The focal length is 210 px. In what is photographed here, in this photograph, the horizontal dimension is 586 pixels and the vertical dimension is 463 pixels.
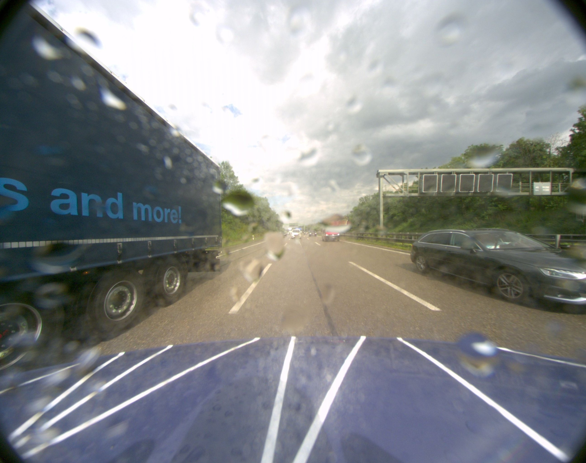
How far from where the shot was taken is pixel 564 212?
27.4 m

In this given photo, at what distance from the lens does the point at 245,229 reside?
50.5m

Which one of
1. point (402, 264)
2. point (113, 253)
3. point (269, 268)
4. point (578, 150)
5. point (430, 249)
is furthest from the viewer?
point (578, 150)

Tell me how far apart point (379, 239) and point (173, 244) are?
61.5 feet

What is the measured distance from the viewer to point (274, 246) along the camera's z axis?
22493mm

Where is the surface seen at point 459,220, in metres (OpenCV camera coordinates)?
(35.51, -2.88, 44.31)

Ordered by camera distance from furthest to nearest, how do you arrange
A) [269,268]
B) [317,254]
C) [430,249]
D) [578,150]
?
[578,150] → [317,254] → [269,268] → [430,249]

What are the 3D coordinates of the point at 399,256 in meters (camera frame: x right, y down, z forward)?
(4.23, 0.92, 8.28)

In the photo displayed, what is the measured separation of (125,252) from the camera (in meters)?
3.23

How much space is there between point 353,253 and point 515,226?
35.8m

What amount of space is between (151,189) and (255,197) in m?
67.3

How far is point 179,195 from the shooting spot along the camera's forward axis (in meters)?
4.81

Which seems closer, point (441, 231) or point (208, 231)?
point (208, 231)

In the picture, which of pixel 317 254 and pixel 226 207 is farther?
pixel 226 207

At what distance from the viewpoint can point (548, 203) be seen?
126ft

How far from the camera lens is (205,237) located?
19.8 ft

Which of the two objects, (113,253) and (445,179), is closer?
(113,253)

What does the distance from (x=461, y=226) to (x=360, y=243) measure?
33057 mm

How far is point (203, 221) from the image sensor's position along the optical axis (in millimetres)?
5977

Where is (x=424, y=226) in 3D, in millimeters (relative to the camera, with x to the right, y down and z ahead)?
(34812, -1848, 54894)

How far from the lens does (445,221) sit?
4855 centimetres

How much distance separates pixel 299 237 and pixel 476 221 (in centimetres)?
3451

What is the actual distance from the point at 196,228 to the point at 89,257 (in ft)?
9.60
